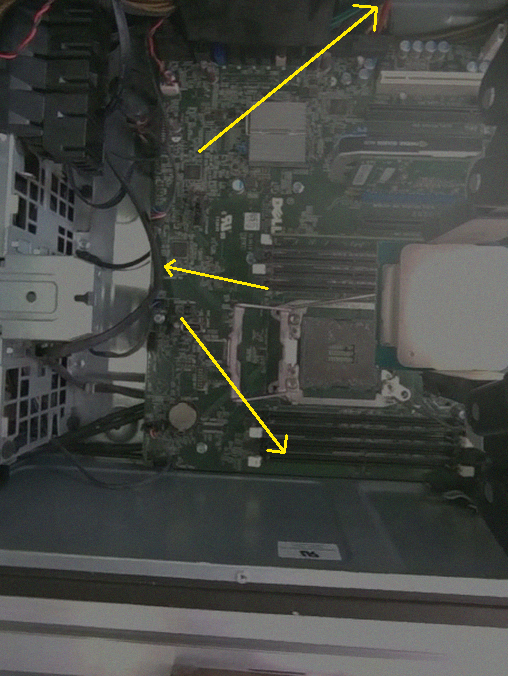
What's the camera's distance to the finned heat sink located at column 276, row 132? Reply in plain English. Looking through the camera, the finned heat sink located at column 276, row 132 is about 31.9 cm away.
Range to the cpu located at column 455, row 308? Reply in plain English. The cpu located at column 455, row 308 appears at a camera distance of 14.7 cm.
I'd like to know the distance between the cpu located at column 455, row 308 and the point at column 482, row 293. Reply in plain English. Taking depth into account, the cpu located at column 455, row 308 and the point at column 482, row 293 are 1.1 cm apart.
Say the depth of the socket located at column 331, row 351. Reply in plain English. In camera coordinates, the socket located at column 331, row 351 has a depth of 32.5 cm.
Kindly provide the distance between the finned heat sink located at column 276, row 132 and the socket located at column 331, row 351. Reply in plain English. The distance separating the finned heat sink located at column 276, row 132 and the socket located at column 331, row 351 is roughly 16.3 cm.
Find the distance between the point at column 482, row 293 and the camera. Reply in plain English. The camera sees the point at column 482, row 293 at a depth of 14.7 cm.
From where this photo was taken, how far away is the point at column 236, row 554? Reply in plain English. The range from the camera to the point at column 236, row 554 is 21.0 cm.
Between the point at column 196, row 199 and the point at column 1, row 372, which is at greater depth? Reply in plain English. Ranking the point at column 196, row 199 and the point at column 1, row 372 by depth, the farther comes out as the point at column 196, row 199.
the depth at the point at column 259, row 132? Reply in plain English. The point at column 259, row 132 appears at a camera distance of 32.1 cm.
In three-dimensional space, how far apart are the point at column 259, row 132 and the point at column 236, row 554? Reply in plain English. As the crow flies, the point at column 259, row 132 to the point at column 236, row 554 is 27.4 cm.
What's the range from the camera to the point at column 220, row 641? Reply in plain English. The distance between the lens and the point at column 220, row 641 is 35.1 cm.
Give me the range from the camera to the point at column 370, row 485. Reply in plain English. The point at column 370, row 485 has a depth from the camera of 32.1 cm.
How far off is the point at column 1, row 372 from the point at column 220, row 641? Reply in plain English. Straight-line distance, the point at column 220, row 641 to the point at column 1, row 372: 26.6 cm.
